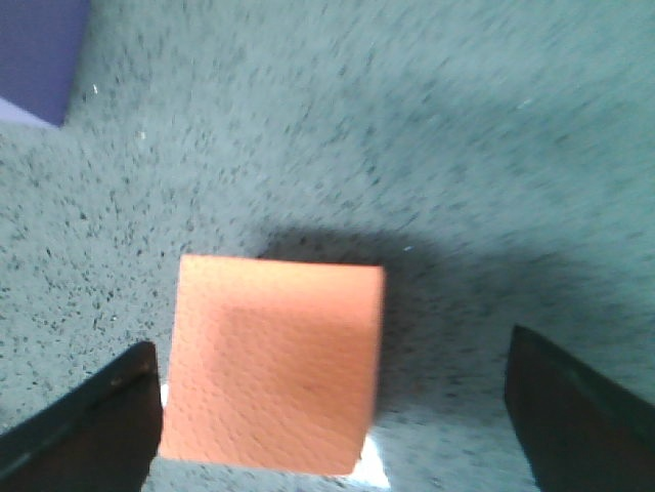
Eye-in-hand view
Input: How far into the scene is the purple cube near x=36, y=57, counting from the camera in cm?
Output: 20.0 centimeters, roughly.
Input: Say the depth of the orange cube near x=271, y=363. (in cm)
Output: 14.3 centimeters, roughly.
Input: Which sits closer to the camera, the spot at x=455, y=442 or the spot at x=621, y=417, in this frame?
Output: The spot at x=621, y=417 is in front.
Input: Along the viewing direction, how far away is the spot at x=164, y=237 in cm?
Output: 21.6 centimeters or so.
